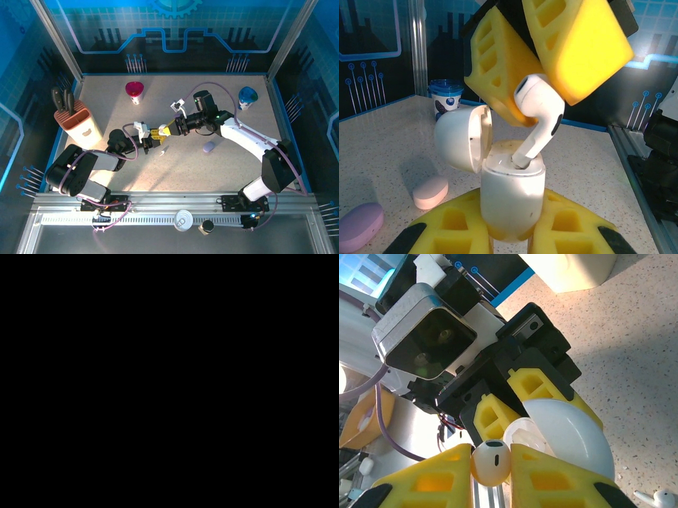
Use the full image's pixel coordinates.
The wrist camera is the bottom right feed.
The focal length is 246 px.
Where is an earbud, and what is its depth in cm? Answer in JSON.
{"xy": [491, 461], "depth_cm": 8.4}
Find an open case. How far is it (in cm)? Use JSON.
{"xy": [569, 433], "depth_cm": 8.6}
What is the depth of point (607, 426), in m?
0.296
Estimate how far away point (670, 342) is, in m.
0.290
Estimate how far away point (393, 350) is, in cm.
11.7
